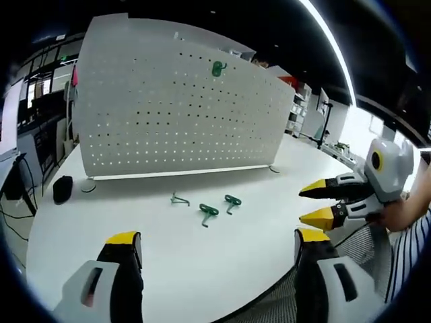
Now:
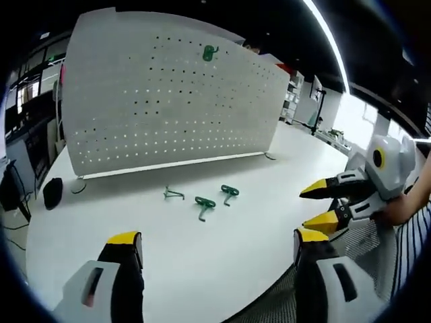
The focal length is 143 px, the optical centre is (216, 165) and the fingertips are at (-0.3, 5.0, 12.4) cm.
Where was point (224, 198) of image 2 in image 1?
[227, 207]
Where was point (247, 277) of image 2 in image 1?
[245, 281]
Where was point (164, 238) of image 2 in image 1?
[168, 240]
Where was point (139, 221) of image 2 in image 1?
[145, 223]
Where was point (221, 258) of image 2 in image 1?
[221, 262]
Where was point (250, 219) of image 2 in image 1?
[251, 228]
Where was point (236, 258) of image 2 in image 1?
[235, 262]
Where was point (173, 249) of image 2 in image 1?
[176, 251]
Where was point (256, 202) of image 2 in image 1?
[258, 213]
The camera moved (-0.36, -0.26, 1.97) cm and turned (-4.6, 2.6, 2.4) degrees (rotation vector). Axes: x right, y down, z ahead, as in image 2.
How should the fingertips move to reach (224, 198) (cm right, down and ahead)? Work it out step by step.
Match in image 1: (227, 207)
Lens distortion: small
Corrected for the turn = (227, 207) rotated by (4.6, -2.6, -2.4) degrees = (222, 194)
Disparity in y = 194 - 198 = -4 px, too small to triangulate
Depth ≈ 32.0 cm
Right of the camera = (x - centre x) * depth / focal length = (224 - 216) * 32.0 / 143 = 1.8 cm
Down from the camera = (y - centre y) * depth / focal length = (198 - 165) * 32.0 / 143 = 7.4 cm
From the fingertips = (right, down, depth) - fingertips = (1.8, 7.4, 32.0) - (-0.3, 5.0, 12.4) = (2.1, 2.4, 19.6) cm
Is that point where the fingertips would close? no
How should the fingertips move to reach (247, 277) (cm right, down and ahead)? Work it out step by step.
Match in image 1: (245, 281)
Lens distortion: too large to triangulate
Depth ≈ 16.7 cm
Right of the camera ≈ 4.7 cm
Down from the camera ≈ 17.3 cm
From the fingertips = (right, down, depth) - fingertips = (4.7, 17.3, 16.7) - (-0.3, 5.0, 12.4) = (5.0, 12.3, 4.3) cm
Is that point where the fingertips would close? no
